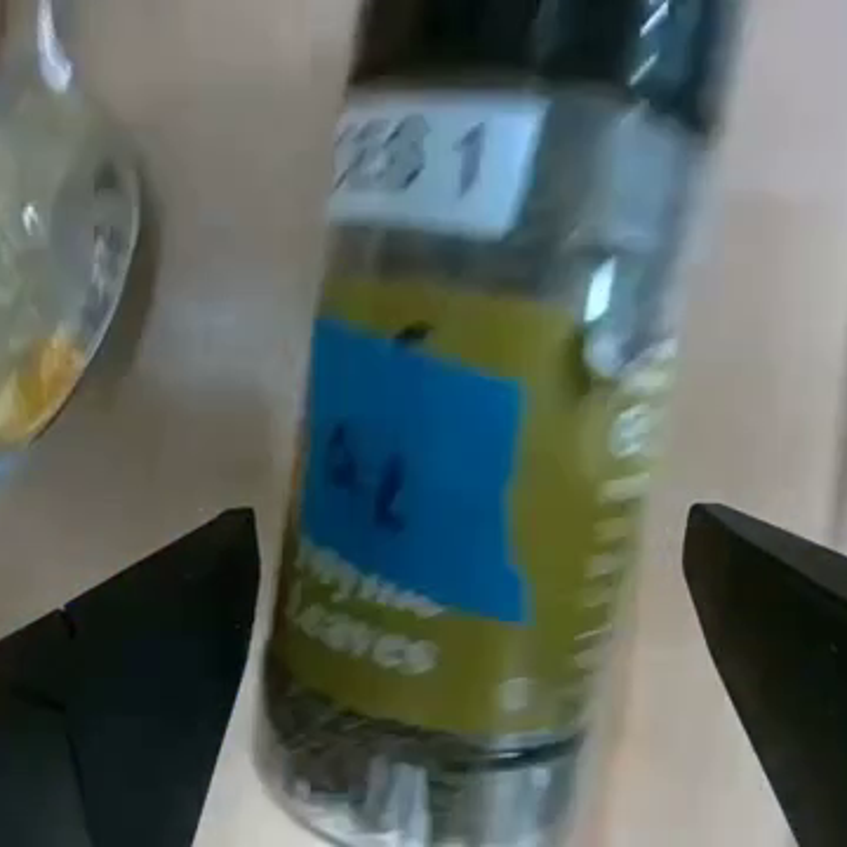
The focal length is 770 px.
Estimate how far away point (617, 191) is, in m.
0.07
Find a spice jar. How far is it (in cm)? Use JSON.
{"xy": [530, 118], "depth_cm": 7.2}
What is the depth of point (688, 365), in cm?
12.2
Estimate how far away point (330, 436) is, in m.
0.08
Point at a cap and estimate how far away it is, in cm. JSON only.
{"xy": [641, 45], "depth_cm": 7.3}
